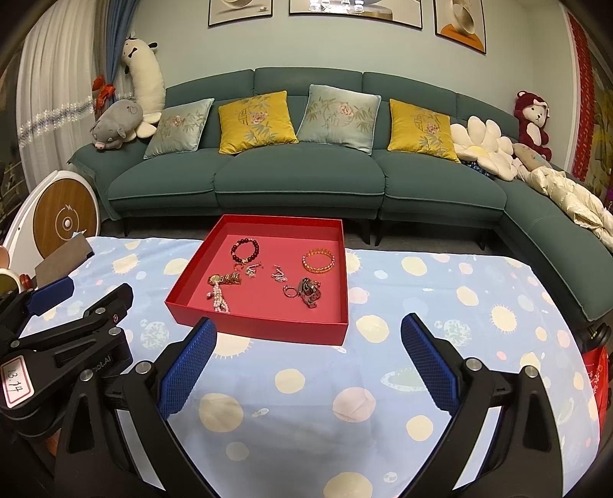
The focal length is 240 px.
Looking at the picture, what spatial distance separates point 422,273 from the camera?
392mm

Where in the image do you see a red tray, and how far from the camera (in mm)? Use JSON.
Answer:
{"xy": [268, 330], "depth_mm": 273}

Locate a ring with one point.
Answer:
(290, 292)

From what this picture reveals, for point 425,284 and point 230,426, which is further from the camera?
point 425,284

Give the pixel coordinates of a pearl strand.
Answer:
[218, 300]

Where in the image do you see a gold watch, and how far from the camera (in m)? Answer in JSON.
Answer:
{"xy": [225, 279], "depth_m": 0.364}

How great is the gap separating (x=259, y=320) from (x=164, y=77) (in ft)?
6.657

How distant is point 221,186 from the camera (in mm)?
909

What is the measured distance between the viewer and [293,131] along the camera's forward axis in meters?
1.183

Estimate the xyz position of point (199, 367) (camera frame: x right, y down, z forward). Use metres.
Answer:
(-0.048, 0.053, 0.088)

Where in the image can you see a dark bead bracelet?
(245, 249)

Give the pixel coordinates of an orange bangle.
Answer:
(318, 261)

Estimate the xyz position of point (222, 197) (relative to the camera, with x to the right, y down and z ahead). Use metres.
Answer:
(-0.353, -0.215, 0.930)

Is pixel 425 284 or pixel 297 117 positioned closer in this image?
pixel 425 284

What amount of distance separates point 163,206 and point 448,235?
1.526 meters

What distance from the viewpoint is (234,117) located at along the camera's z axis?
3.684 ft

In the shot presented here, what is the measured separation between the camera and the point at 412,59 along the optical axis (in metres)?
1.120

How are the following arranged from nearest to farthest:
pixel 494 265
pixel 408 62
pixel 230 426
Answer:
1. pixel 230 426
2. pixel 494 265
3. pixel 408 62

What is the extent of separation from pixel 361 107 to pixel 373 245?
753mm

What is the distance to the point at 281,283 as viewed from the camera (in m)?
0.375

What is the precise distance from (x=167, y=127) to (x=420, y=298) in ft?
4.997

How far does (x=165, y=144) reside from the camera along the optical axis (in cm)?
112.2

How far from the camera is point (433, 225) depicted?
1.279 m
